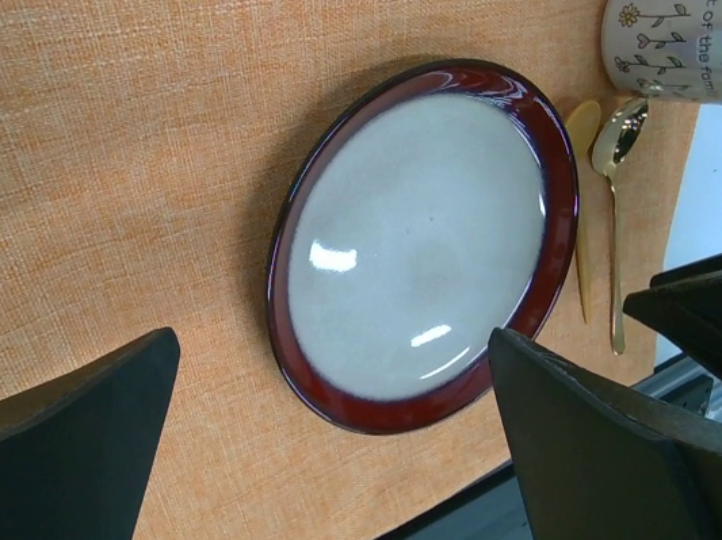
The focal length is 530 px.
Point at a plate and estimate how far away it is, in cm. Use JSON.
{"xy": [428, 223], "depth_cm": 27.8}
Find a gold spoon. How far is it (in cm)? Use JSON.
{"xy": [621, 131], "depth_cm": 33.1}
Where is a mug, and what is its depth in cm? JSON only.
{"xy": [683, 33], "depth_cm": 26.4}
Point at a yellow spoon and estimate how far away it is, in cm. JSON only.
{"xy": [581, 125], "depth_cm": 31.9}
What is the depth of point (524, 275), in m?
0.33
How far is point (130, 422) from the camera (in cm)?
11.7
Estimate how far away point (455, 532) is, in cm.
41.4
